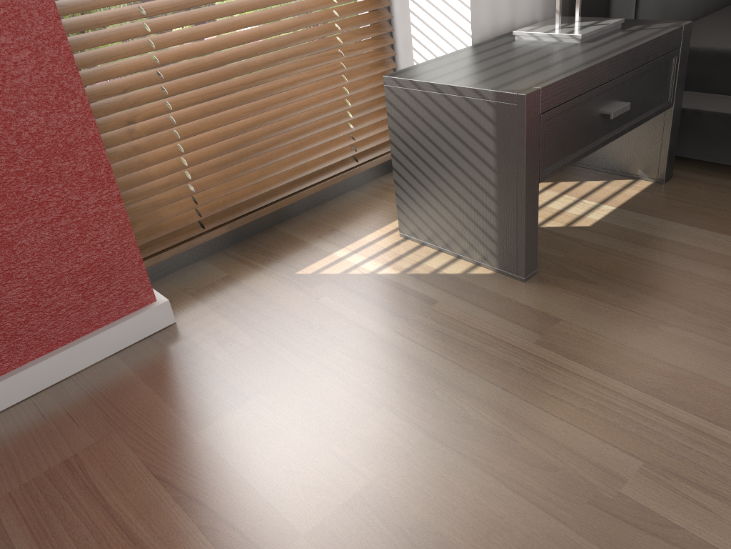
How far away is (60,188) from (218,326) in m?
0.43

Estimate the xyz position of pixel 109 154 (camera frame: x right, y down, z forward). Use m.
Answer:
(-0.58, -0.27, 1.44)

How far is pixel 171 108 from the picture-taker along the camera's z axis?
1.50m

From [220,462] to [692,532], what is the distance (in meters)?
0.71

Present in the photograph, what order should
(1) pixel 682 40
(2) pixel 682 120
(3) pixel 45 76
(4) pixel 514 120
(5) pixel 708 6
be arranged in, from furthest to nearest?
(5) pixel 708 6 → (2) pixel 682 120 → (1) pixel 682 40 → (4) pixel 514 120 → (3) pixel 45 76

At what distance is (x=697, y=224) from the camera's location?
5.11 ft

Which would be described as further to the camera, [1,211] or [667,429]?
[1,211]

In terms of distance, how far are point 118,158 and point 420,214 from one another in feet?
2.39

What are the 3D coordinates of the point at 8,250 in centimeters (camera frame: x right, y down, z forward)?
(-67, -4, 119)

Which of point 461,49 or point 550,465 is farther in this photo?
point 461,49

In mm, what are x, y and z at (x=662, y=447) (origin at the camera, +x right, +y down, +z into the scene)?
(459, 266, 976)

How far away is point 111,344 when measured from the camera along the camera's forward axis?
1366 mm

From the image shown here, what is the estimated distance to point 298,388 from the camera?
47.4 inches

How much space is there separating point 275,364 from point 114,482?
36 centimetres

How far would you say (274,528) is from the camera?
3.06ft

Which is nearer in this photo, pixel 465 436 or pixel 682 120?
pixel 465 436

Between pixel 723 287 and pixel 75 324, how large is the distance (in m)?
1.35

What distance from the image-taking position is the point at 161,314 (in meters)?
1.43

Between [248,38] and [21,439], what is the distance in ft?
3.40

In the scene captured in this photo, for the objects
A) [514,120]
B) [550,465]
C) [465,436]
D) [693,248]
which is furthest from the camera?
[693,248]

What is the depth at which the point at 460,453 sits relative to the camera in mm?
1014

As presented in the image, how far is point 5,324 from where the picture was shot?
4.02 ft

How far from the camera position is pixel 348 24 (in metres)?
1.77
